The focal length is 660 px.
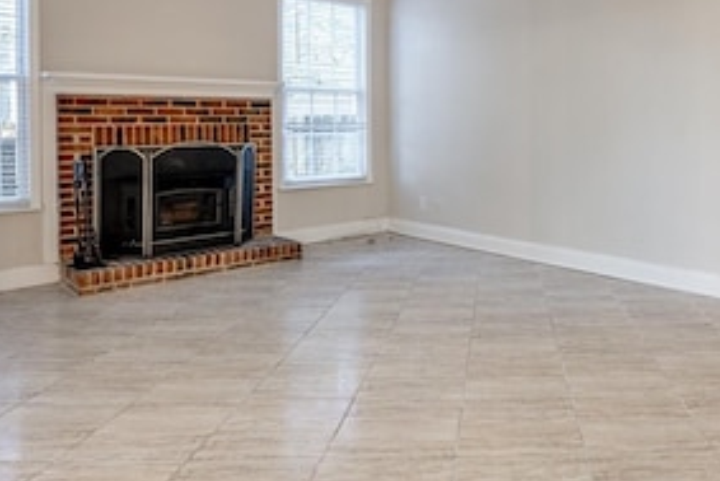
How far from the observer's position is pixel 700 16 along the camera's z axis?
3.82 meters

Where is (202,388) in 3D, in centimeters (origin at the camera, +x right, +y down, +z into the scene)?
(-63, 61, 334)

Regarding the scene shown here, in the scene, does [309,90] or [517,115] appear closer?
[517,115]

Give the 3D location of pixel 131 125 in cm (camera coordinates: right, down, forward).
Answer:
(-168, -94, 561)

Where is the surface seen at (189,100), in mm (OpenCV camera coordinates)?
(-1324, -1190, 5801)

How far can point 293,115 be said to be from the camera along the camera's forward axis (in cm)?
648

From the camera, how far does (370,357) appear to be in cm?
354

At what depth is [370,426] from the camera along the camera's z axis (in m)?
2.78

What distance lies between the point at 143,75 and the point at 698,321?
454 centimetres

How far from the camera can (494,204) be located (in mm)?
5772

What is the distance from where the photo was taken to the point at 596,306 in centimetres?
408

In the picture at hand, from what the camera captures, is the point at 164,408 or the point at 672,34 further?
the point at 672,34

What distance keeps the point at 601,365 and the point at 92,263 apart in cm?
381

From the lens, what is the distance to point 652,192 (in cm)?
437

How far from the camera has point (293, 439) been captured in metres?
2.75

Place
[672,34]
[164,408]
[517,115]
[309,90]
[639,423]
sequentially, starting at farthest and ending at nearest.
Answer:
1. [309,90]
2. [517,115]
3. [672,34]
4. [164,408]
5. [639,423]

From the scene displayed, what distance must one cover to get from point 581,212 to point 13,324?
3713mm

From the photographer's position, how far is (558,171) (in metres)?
5.11

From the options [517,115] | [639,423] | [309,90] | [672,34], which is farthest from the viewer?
[309,90]

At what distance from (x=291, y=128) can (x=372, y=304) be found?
2584mm

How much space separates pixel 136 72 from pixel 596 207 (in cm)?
379

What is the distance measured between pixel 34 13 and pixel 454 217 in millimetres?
3635

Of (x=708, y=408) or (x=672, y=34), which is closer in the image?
(x=708, y=408)
